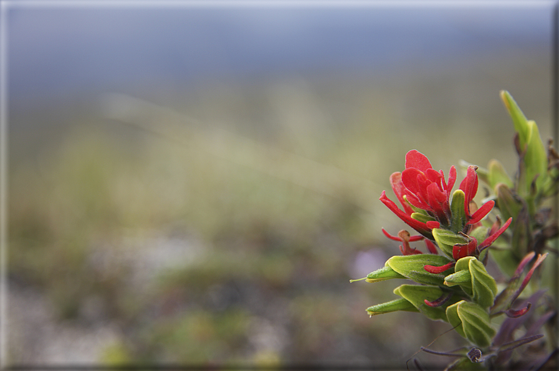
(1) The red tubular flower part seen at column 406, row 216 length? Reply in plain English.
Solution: I'd guess 1.8 centimeters.
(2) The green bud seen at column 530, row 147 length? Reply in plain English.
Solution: I'd guess 3.6 centimeters.
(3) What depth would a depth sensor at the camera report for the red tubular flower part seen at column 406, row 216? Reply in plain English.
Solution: Approximately 11.2 centimeters.
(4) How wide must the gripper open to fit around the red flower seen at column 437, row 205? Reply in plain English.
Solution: Roughly 3.2 centimeters.
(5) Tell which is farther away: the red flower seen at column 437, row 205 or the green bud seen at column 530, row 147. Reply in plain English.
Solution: It would be the green bud.
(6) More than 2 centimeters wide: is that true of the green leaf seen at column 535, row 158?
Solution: No.
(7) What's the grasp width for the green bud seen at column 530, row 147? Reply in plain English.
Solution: 0.8 centimeters wide.
